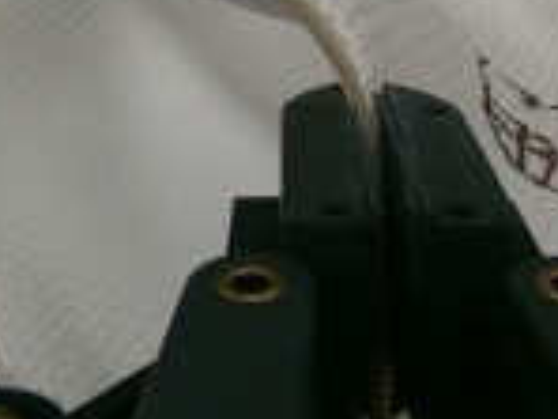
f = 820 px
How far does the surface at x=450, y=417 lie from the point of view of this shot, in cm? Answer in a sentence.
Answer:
The distance between the lens and the surface at x=450, y=417 is 8.2 cm.
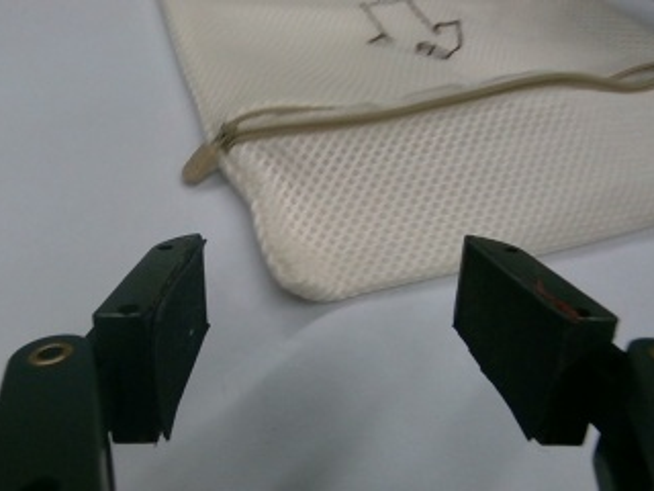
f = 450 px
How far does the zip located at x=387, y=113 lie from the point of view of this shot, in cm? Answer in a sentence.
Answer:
The distance between the lens and the zip located at x=387, y=113 is 19.7 cm.
